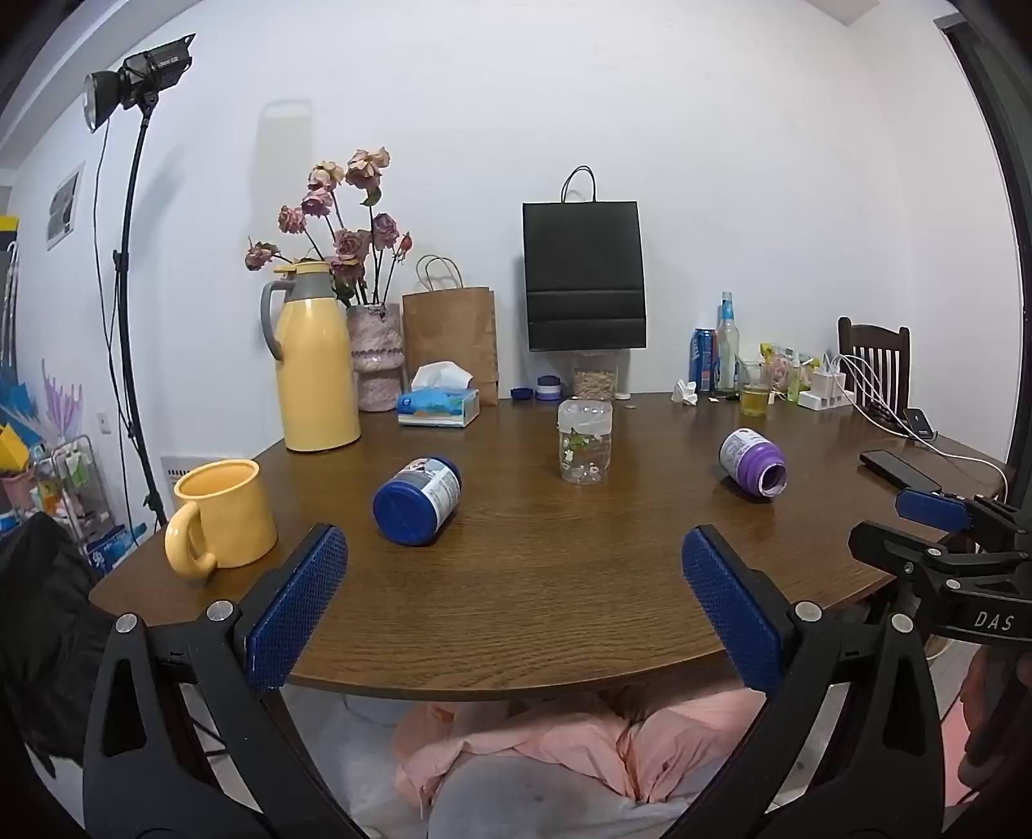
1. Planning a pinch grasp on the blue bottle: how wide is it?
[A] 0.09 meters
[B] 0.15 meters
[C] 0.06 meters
[C]
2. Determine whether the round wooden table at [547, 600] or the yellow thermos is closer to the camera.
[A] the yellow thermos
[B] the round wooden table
[B]
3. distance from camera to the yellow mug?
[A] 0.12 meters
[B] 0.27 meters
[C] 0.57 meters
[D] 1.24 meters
[B]
